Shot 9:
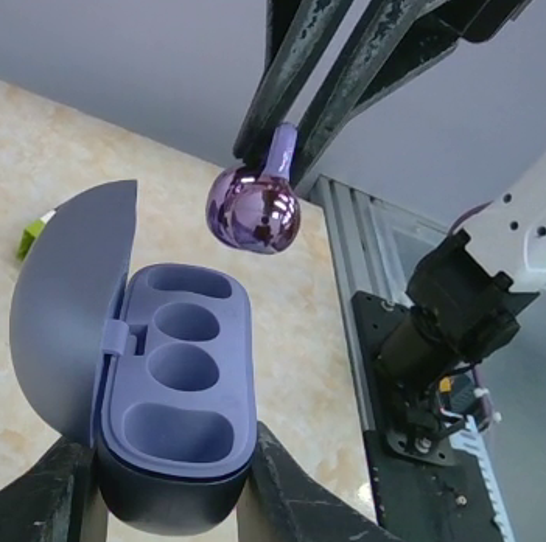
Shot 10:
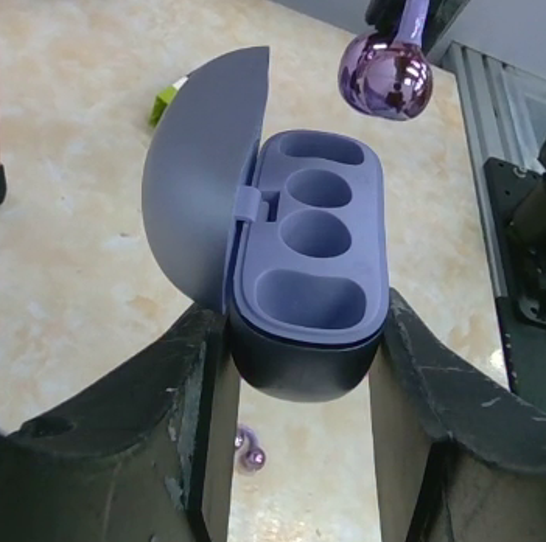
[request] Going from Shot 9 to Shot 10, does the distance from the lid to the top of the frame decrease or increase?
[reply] decrease
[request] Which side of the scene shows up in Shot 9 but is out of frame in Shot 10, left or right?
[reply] right
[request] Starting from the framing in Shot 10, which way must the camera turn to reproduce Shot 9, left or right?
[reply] right
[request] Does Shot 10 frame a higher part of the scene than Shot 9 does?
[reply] no
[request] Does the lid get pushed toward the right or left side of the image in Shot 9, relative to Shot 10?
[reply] left
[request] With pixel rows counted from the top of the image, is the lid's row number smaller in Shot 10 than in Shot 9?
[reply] yes
